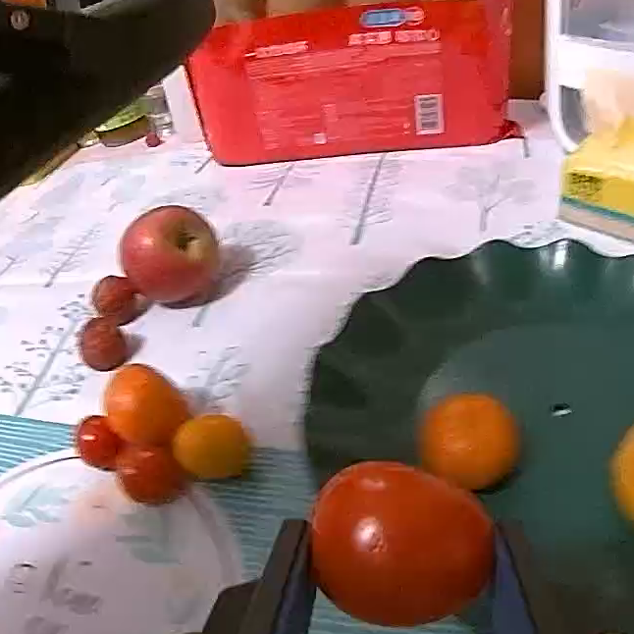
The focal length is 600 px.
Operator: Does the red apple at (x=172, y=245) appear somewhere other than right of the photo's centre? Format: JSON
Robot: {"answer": "yes"}
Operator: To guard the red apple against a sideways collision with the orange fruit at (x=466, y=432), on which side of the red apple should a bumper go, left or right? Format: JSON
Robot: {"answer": "right"}
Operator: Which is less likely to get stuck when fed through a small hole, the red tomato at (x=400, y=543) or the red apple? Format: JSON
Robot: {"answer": "the red tomato"}
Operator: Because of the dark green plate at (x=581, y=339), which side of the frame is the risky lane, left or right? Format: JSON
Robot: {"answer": "right"}
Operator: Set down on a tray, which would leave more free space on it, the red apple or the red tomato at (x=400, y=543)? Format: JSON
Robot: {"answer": "the red tomato"}
